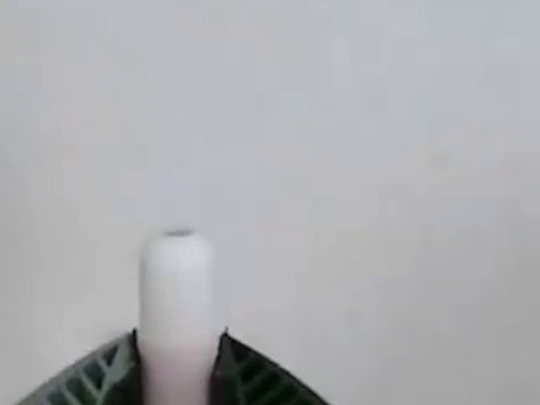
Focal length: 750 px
- point x=309, y=104 distance from lens (centimeters): 22
- farther one between the white pen @ x=177, y=299 and point x=29, y=45: point x=29, y=45
- point x=77, y=112 vs point x=199, y=389 closest: point x=199, y=389
- point x=149, y=202 depth (from camera) (centimeters): 23
- distance camera to point x=317, y=254 (centimeters): 22
- camera range to point x=414, y=74 (centimeters): 22
